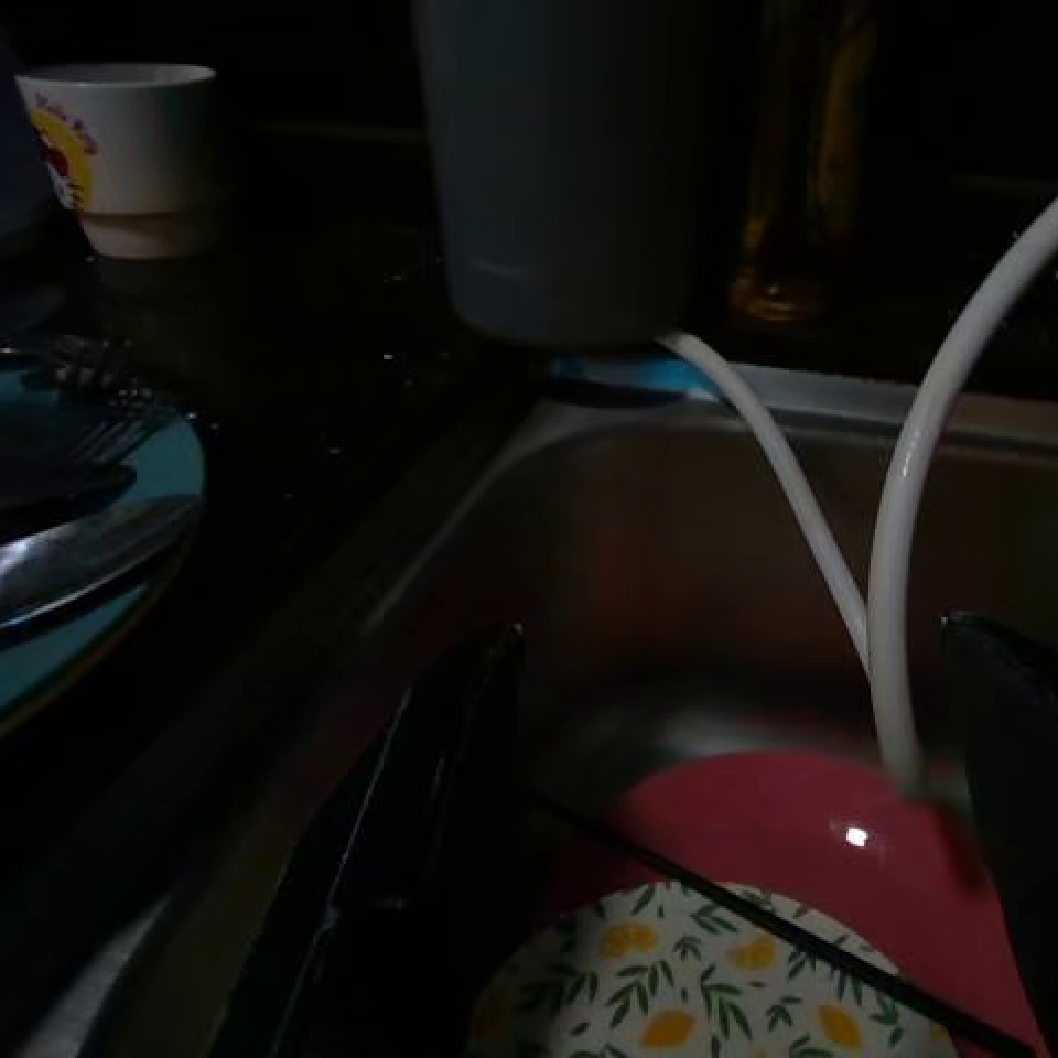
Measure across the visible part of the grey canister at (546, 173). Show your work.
Physical size ≈ 10.5 cm
Edge pixels: (435, 173), (697, 173)
Apparent size = 697 − 435 = 262 px
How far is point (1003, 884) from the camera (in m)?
0.091
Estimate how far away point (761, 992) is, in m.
0.346
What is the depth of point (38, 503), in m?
0.224
